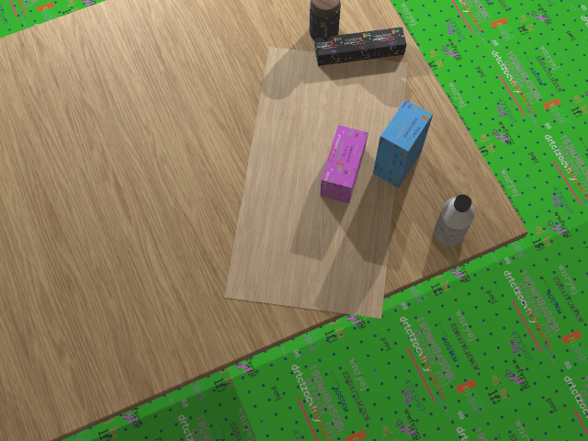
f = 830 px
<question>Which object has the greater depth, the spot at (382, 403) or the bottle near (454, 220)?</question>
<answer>The spot at (382, 403)</answer>
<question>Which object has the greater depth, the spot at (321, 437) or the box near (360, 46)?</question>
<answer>The spot at (321, 437)</answer>
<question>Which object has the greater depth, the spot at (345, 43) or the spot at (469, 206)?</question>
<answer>The spot at (345, 43)</answer>
